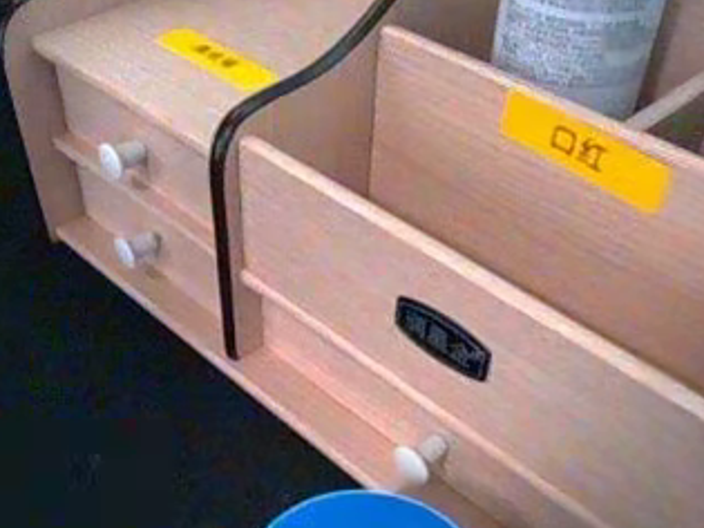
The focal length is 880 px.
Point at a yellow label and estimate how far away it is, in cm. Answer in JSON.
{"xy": [535, 124], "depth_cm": 23.6}
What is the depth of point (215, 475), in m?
0.276
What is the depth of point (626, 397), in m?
0.185
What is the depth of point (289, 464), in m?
0.279
